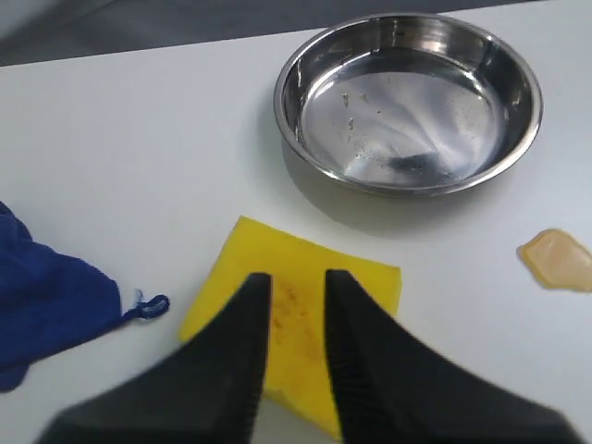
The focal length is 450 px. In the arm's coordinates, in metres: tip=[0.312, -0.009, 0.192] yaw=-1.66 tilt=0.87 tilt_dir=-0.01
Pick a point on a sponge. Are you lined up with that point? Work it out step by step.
Sponge: at (298, 301)
Spot straight below the gripper: (322, 396)
Gap right in the image ≈ -0.014 m
Gap up in the image ≈ 0.056 m
Image right, in the arm's axes = (cos(yaw), sin(yaw)) = (cos(-1.66), sin(-1.66)) = (-0.089, -0.996)
Image up, in the arm's axes = (-sin(yaw), cos(yaw)) = (0.996, -0.089)
Move = gap right · image right + gap up · image up = -0.014 · (-0.089, -0.996) + 0.056 · (0.996, -0.089) = (0.057, 0.009) m
New position = tip + move = (0.312, -0.009) + (0.057, 0.009) = (0.369, 0.000) m
Length of the move = √(0.057² + 0.009²) = 0.058 m
Lined up (within 0.02 m)? 0.058 ≥ 0.02, so no
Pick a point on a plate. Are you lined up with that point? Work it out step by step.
Plate: at (407, 103)
Spot straight below the gripper: (322, 396)
Gap right in the image ≈ 0.093 m
Gap up in the image ≈ 0.287 m
Image right, in the arm's axes = (cos(yaw), sin(yaw)) = (cos(-1.66), sin(-1.66)) = (-0.089, -0.996)
Image up, in the arm's axes = (-sin(yaw), cos(yaw)) = (0.996, -0.089)
Move = gap right · image right + gap up · image up = 0.093 · (-0.089, -0.996) + 0.287 · (0.996, -0.089) = (0.278, -0.118) m
New position = tip + move = (0.312, -0.009) + (0.278, -0.118) = (0.590, -0.127) m
Length of the move = √(0.278² + (-0.118)²) = 0.302 m
Lined up (within 0.02 m)? 0.302 ≥ 0.02, so no
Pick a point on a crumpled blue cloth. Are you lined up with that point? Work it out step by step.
Crumpled blue cloth: at (46, 306)
Spot straight below the gripper: (322, 396)
Gap right in the image ≈ -0.224 m
Gap up in the image ≈ 0.076 m
Image right, in the arm's axes = (cos(yaw), sin(yaw)) = (cos(-1.66), sin(-1.66)) = (-0.089, -0.996)
Image up, in the arm's axes = (-sin(yaw), cos(yaw)) = (0.996, -0.089)
Move = gap right · image right + gap up · image up = -0.224 · (-0.089, -0.996) + 0.076 · (0.996, -0.089) = (0.096, 0.216) m
New position = tip + move = (0.312, -0.009) + (0.096, 0.216) = (0.408, 0.207) m
Length of the move = √(0.096² + 0.216²) = 0.236 m
Lined up (within 0.02 m)? 0.236 ≥ 0.02, so no
